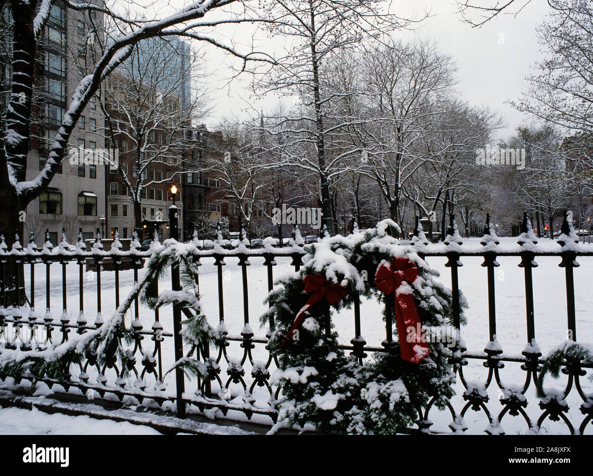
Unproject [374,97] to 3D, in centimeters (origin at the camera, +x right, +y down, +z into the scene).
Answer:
(478, -863, 2156)

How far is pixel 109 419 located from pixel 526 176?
43.3 m

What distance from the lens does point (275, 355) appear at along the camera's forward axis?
2645mm

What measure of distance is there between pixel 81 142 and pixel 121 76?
18.1 m

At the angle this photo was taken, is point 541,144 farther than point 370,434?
Yes

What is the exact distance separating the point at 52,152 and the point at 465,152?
91.6 ft

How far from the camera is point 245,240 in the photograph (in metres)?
3.14

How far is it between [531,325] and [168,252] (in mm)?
2920

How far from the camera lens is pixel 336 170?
68.1 ft

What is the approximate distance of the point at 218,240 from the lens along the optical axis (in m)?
3.21

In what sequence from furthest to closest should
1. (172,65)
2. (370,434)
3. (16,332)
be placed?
(172,65), (16,332), (370,434)

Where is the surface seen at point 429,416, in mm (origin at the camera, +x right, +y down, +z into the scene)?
(1266, 1700, 3338)

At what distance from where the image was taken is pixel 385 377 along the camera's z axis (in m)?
2.38

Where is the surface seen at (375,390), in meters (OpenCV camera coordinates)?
(0.51, 0.98, 2.26)

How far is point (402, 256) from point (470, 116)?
3176 centimetres

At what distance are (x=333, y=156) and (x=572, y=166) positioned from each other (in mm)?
16447

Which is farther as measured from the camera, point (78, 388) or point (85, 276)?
point (85, 276)

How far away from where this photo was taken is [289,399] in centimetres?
243

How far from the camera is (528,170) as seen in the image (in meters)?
25.5

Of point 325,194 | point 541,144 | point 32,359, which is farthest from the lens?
point 541,144

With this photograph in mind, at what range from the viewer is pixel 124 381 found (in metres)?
3.54

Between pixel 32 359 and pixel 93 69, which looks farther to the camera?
pixel 93 69

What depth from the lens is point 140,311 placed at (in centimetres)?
874
